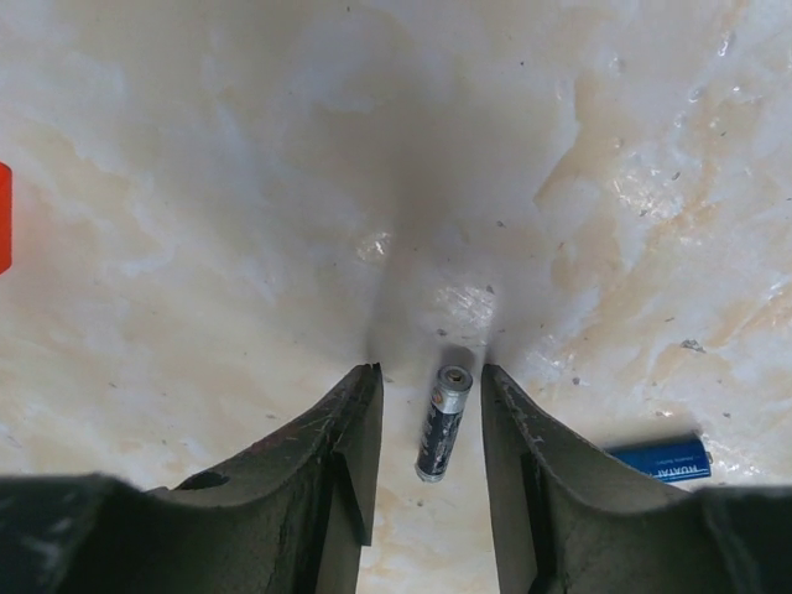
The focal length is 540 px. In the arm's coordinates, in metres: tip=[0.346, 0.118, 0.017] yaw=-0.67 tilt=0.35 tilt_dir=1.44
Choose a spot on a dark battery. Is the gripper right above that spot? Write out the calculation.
Dark battery: pixel (454, 380)
Going straight down, the gripper lands at: (429, 367)
Error right in the image: about 0.008 m
Error up in the image: about 0.000 m
Image right, in the arm's axes = (cos(yaw), sin(yaw)) = (cos(-0.67), sin(-0.67)) = (0.784, -0.621)
Image up, in the arm's axes = (-sin(yaw), cos(yaw)) = (0.621, 0.784)
Move = error right * image right + error up * image up = 0.008 * (0.784, -0.621) + 0.000 * (0.621, 0.784) = (0.006, -0.005) m
Target = tip + move = (0.346, 0.118) + (0.006, -0.005) = (0.352, 0.113) m
Distance to move = sqrt(0.006^2 + (-0.005)^2) = 0.008 m
Lined up (within 0.02 m)? 0.008 < 0.02, so yes
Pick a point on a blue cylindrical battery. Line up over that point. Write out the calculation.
Blue cylindrical battery: pixel (676, 460)
Going straight down, the gripper lands at: (429, 367)
Error right in the image: about 0.071 m
Error up in the image: about -0.019 m
Image right, in the arm's axes = (cos(yaw), sin(yaw)) = (cos(-0.67), sin(-0.67)) = (0.784, -0.621)
Image up, in the arm's axes = (-sin(yaw), cos(yaw)) = (0.621, 0.784)
Move = error right * image right + error up * image up = 0.071 * (0.784, -0.621) + (-0.019) * (0.621, 0.784) = (0.044, -0.059) m
Target = tip + move = (0.346, 0.118) + (0.044, -0.059) = (0.390, 0.059) m
Distance to move = sqrt(0.044^2 + (-0.059)^2) = 0.074 m
Lined up already (within 0.02 m)? 0.074 >= 0.02, so no
